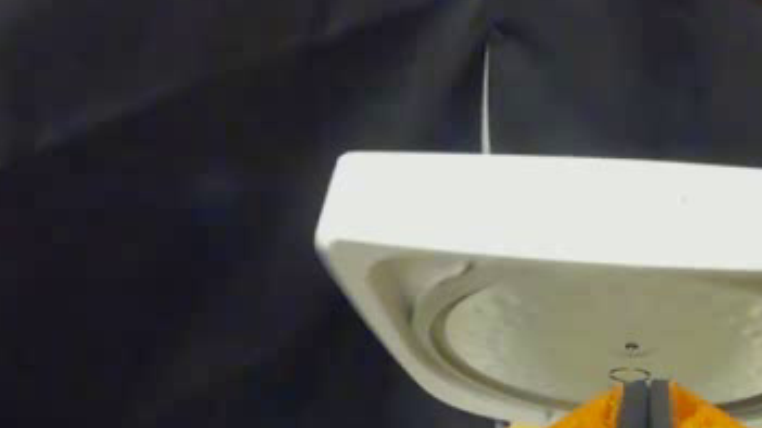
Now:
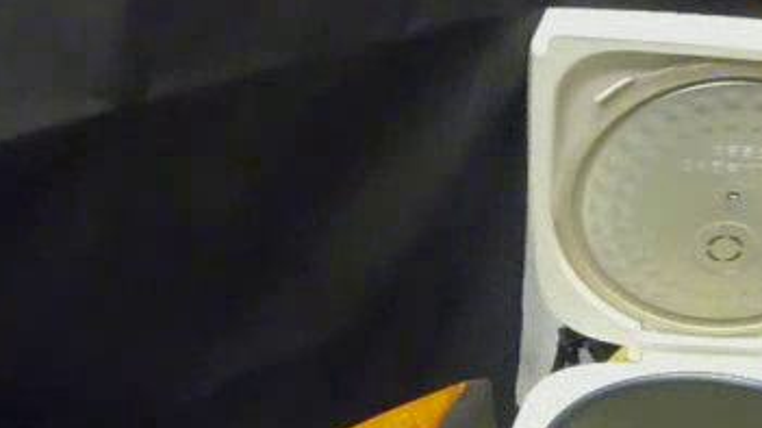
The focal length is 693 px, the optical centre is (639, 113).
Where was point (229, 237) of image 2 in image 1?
[154, 273]
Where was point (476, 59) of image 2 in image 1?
[412, 52]
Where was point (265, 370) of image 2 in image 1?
[215, 394]
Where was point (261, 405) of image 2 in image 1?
[216, 427]
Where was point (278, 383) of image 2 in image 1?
[231, 404]
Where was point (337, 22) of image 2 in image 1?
[245, 34]
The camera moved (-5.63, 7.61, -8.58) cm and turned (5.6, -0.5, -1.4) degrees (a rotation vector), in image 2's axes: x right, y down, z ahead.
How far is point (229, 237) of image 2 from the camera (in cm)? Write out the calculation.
Same point in image 1: (154, 273)
Lens distortion: too large to triangulate
Estimated depth: about 62.7 cm
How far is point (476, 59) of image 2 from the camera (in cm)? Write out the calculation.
Same point in image 1: (412, 52)
Lens distortion: too large to triangulate
Estimated depth: about 98.5 cm
